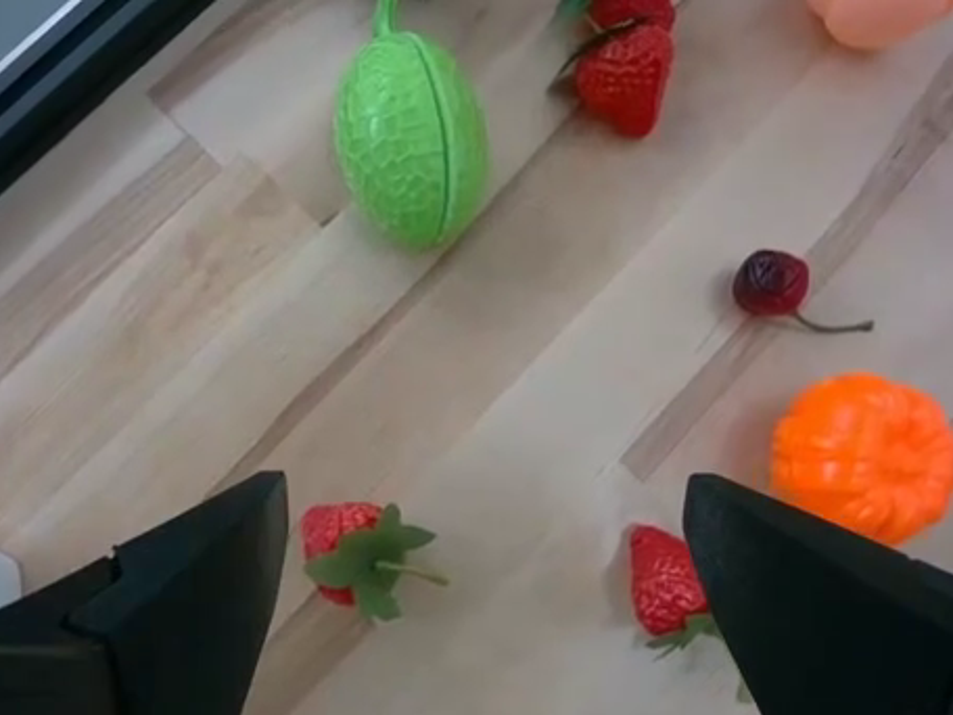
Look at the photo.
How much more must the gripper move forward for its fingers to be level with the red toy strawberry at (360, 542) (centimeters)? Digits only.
7
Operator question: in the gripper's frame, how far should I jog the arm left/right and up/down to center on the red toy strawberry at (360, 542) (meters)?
left by 0.03, down by 0.06
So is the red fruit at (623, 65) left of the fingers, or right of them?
right
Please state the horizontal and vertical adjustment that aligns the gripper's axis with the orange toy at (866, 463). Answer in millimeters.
right by 117, down by 33
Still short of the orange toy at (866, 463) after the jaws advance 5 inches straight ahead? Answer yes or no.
no
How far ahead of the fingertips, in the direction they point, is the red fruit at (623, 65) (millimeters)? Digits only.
152
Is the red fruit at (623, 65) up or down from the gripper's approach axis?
up
